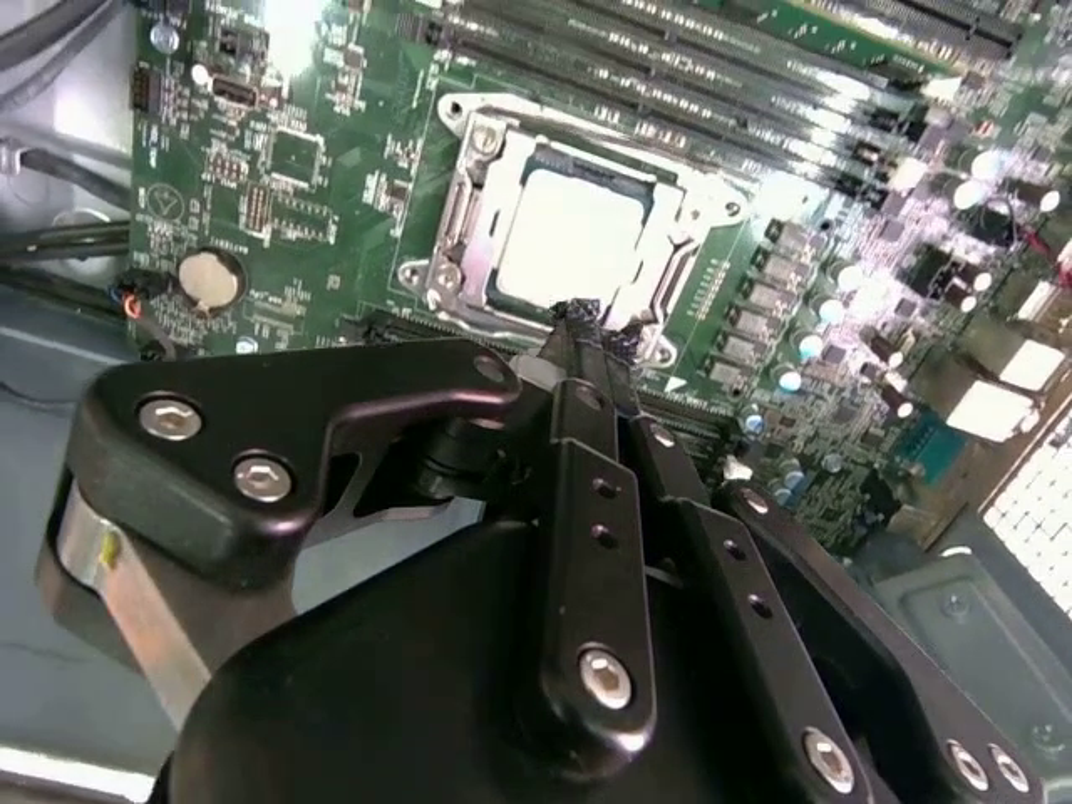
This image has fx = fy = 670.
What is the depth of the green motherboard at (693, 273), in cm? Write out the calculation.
True span ~ 30.8 cm
Endpoints: (131, 273), (1059, 273)
Span in the image = 1059 - 131 = 928 px
Depth = focal length * true span / span in the image = 670 * 30.8 / 928 = 22.2 cm
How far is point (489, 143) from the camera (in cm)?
20.4
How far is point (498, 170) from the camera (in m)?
0.206
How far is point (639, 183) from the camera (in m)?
0.210
